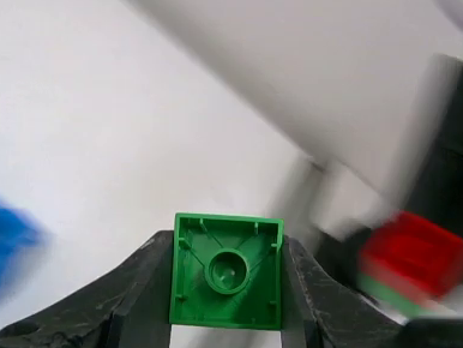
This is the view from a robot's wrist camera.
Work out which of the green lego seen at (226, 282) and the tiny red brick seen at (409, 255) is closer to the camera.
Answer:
Pretty sure it's the green lego.
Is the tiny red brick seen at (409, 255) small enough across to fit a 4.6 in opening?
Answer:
yes
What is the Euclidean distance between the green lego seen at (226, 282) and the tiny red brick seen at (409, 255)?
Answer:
About 122 mm.
